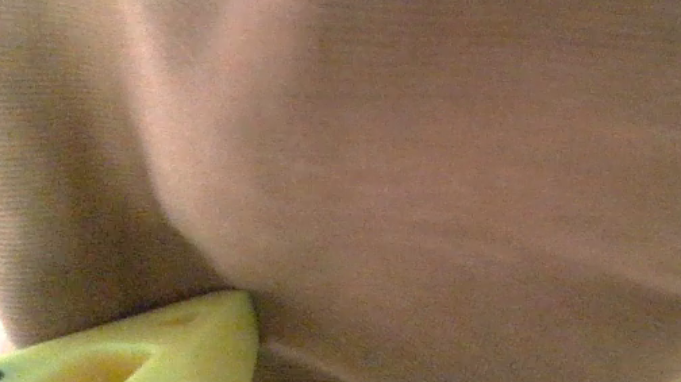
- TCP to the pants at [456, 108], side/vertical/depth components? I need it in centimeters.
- 0.4 cm to the right; 4.5 cm up; 0.9 cm back
